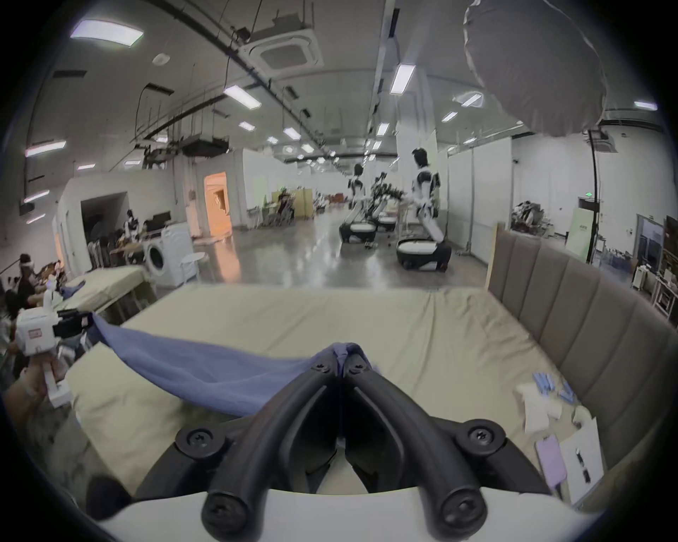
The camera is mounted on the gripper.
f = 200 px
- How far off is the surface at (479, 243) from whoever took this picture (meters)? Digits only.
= 2.626
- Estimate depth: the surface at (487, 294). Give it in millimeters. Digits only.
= 879
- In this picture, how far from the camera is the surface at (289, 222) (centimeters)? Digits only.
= 721.4
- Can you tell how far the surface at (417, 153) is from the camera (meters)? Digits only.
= 2.090
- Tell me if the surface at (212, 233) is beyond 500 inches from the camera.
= no
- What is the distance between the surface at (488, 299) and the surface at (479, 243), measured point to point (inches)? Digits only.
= 93.0
